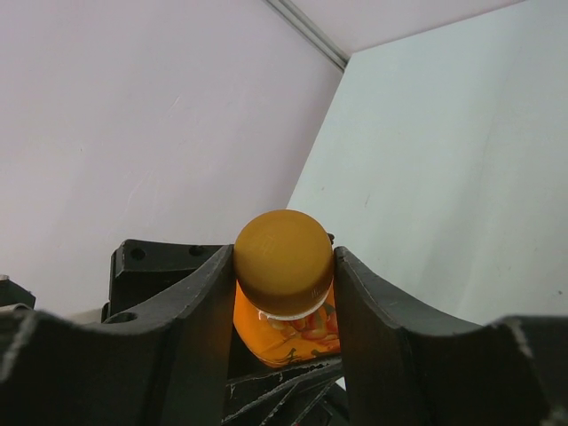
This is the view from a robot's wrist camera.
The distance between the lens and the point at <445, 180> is 56cm.
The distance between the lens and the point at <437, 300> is 49cm.
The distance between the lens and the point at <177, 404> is 6cm.
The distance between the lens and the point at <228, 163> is 83cm.
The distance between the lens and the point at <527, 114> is 49cm.
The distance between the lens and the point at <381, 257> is 59cm.
